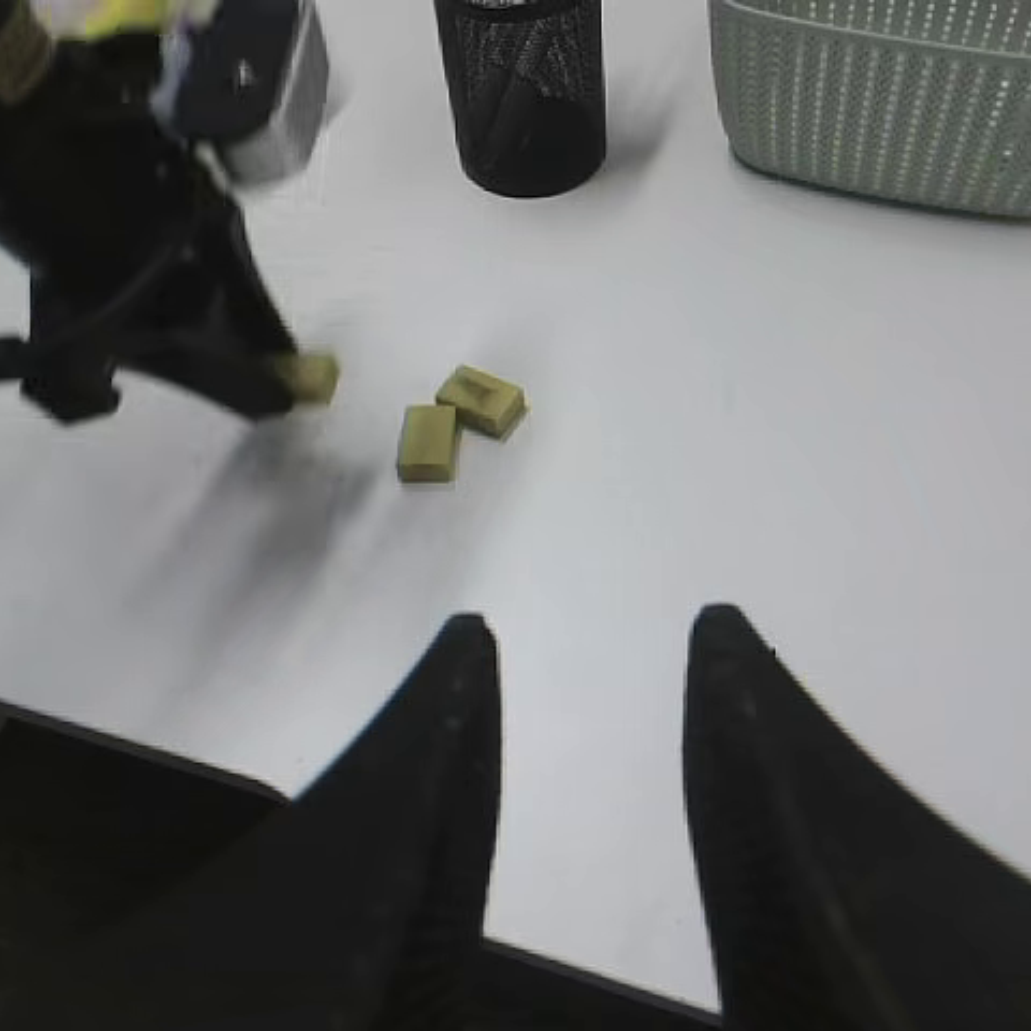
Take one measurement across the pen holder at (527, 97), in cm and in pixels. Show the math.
Actual span ≈ 7.1 cm
Edge pixels: (449, 98), (604, 98)
Span in pixels = 604 - 449 = 155 px
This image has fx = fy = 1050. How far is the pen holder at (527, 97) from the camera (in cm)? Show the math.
Depth = focal length · actual span / span in pixels = 1050 · 7.1 / 155 = 48.1 cm
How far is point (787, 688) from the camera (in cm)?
9.9
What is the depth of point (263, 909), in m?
0.066
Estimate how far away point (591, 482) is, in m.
0.397
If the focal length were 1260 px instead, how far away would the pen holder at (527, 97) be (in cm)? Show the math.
Depth = focal length · actual span / span in pixels = 1260 · 7.1 / 155 = 57.7 cm
